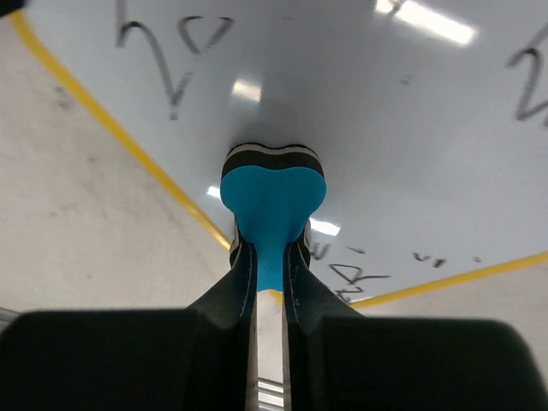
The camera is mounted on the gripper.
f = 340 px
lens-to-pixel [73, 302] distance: 9.5 inches
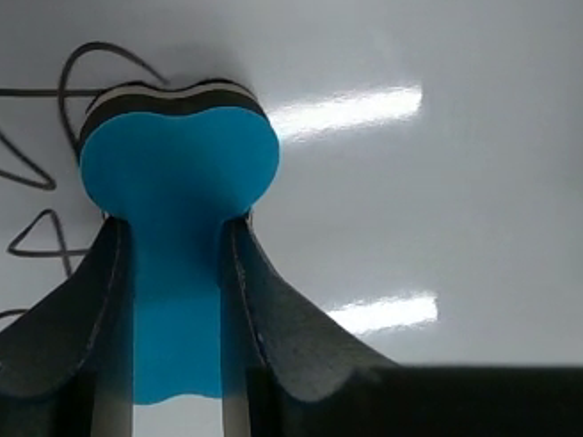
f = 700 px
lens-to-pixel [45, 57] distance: 5.3 inches
